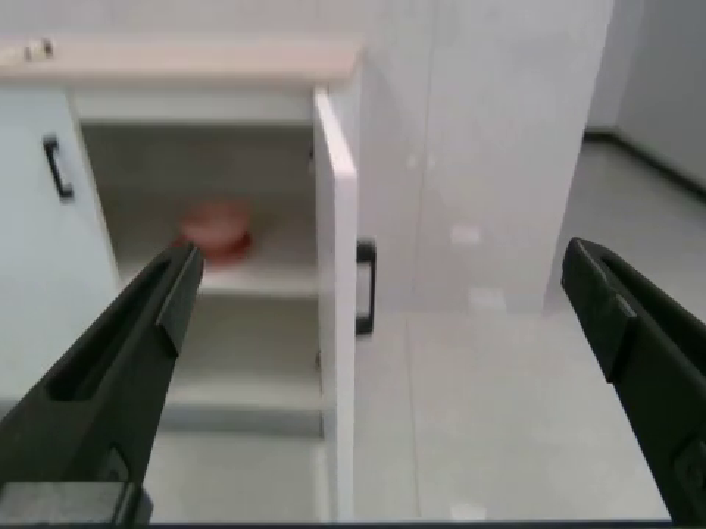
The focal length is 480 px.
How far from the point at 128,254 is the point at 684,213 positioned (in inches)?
82.54

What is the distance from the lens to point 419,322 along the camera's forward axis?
1363mm

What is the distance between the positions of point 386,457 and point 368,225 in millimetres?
667

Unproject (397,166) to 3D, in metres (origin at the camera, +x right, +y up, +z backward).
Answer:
(0.126, 0.274, -1.352)

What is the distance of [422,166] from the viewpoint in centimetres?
134.7

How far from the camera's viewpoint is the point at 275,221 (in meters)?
1.076

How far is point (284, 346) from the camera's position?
43.32 inches

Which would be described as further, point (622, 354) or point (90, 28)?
point (90, 28)

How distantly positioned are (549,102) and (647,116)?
1585 millimetres

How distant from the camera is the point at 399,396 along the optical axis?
1.146m

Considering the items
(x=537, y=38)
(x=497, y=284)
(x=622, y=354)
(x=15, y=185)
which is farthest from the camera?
(x=497, y=284)

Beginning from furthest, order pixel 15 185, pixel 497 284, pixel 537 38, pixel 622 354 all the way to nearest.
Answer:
pixel 497 284
pixel 537 38
pixel 15 185
pixel 622 354

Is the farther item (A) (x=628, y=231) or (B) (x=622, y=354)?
(A) (x=628, y=231)

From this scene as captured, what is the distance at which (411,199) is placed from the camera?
1393mm

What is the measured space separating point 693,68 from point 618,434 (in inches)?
73.85

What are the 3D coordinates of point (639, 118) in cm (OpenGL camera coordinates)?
(150.3, 76.9, -250.2)

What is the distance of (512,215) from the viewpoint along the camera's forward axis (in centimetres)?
139.9

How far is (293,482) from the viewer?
0.952 meters

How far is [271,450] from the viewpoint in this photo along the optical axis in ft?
3.326

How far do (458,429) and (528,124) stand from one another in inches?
31.86

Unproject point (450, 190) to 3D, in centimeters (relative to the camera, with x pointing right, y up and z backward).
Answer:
(27.9, 21.1, -137.4)

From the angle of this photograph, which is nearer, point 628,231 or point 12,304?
point 12,304

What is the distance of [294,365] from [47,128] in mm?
641
